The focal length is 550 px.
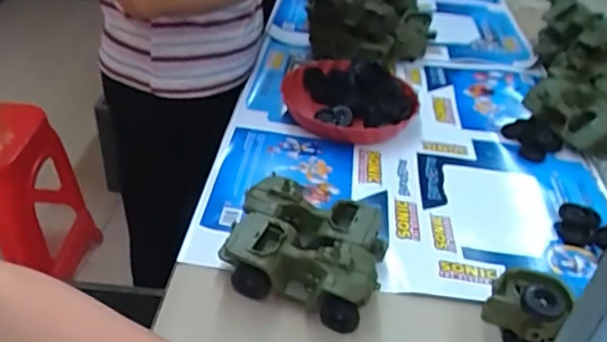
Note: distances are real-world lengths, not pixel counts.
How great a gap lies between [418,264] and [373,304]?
0.097 meters

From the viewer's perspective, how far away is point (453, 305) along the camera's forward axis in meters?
0.663

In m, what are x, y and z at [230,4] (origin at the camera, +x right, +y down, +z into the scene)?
(-0.123, -0.280, 0.928)

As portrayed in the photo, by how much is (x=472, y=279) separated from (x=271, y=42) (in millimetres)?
643

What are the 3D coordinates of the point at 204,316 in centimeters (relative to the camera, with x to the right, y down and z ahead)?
(-11.9, 17.4, 65.9)

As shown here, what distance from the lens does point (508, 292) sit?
620mm

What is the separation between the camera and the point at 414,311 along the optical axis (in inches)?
25.83

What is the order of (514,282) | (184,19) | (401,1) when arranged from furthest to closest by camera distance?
(401,1), (184,19), (514,282)

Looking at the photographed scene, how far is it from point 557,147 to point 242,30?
0.600 m

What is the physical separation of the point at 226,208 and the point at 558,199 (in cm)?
52.2

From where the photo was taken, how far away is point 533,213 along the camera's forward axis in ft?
2.689

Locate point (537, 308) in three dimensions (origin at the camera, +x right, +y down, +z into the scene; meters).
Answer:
(0.251, 0.147, 0.590)

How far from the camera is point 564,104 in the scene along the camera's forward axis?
1025 millimetres

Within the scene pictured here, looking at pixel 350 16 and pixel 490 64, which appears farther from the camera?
pixel 490 64

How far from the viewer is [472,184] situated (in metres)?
0.865

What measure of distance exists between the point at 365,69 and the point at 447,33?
16.29 inches

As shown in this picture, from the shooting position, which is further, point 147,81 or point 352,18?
point 352,18

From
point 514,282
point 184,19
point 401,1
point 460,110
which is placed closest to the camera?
point 514,282

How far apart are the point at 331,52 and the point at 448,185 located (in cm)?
44.1

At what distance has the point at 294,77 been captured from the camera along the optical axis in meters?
0.988

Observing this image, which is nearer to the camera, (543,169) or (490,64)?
(543,169)

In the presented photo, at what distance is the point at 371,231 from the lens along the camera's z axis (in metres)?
0.671

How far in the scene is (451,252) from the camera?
2.431 ft
